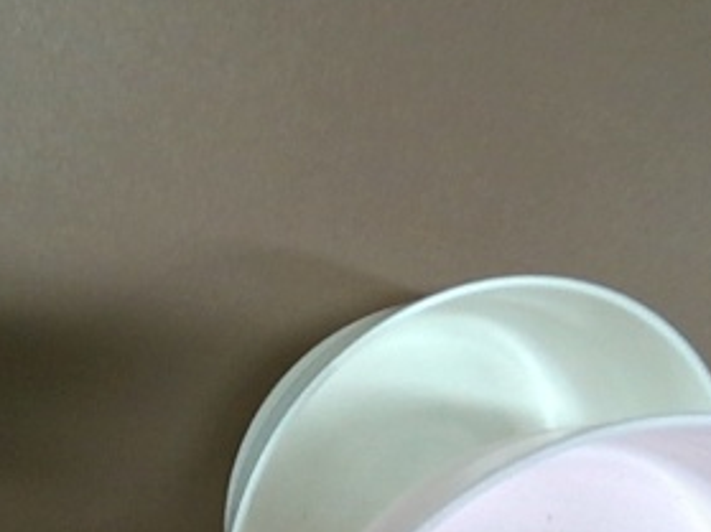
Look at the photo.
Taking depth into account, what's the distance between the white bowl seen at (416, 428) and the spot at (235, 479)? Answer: 43 millimetres.
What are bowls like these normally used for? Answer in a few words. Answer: Holding or serving food
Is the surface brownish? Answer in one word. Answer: Yes
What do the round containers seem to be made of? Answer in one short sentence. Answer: They seem to be made of plastic.
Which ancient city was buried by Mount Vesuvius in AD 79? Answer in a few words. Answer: Pompeii, in Roman Italy
